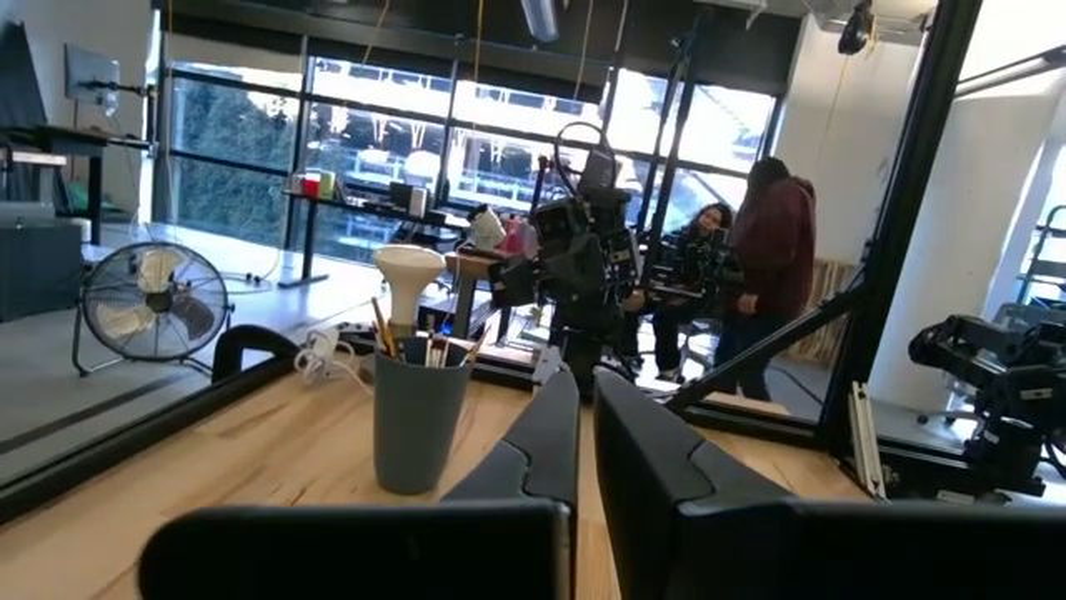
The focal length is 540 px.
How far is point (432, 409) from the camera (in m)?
0.441
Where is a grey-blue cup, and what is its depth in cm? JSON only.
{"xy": [420, 392], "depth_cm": 43.3}
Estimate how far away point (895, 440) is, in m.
0.772
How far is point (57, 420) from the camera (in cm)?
200.8
